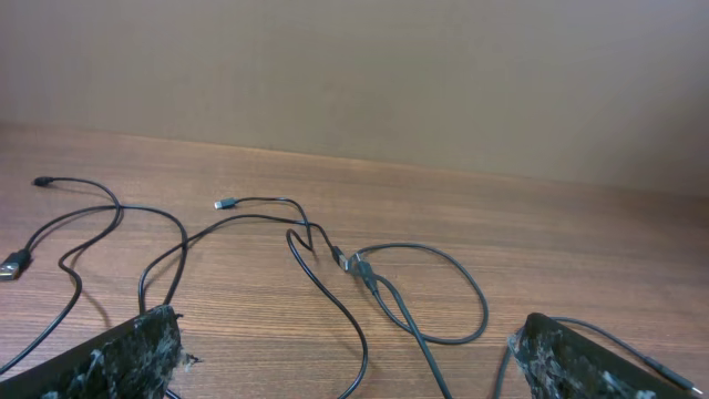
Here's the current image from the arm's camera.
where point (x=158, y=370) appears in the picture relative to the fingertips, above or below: below
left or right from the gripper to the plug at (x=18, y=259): left
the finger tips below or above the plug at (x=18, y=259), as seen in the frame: below
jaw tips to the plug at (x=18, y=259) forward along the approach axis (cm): 18.6
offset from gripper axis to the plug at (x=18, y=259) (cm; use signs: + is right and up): (-29.5, -11.1)
